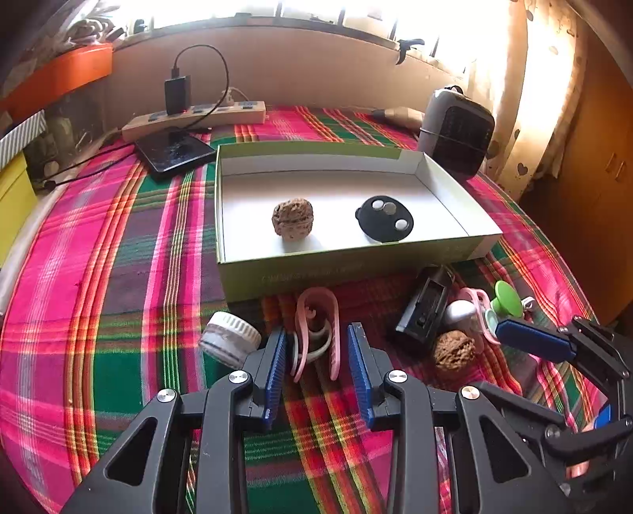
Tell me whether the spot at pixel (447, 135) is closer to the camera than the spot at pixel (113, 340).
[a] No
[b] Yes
[a]
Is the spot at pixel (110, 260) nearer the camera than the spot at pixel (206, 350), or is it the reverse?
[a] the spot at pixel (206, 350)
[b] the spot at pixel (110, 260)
[a]
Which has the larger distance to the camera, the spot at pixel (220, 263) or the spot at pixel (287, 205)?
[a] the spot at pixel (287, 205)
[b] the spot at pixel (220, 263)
[a]
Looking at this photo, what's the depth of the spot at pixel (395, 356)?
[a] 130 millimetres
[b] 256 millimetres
[a]
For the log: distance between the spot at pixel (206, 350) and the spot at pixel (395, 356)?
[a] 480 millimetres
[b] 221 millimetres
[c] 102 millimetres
[c]
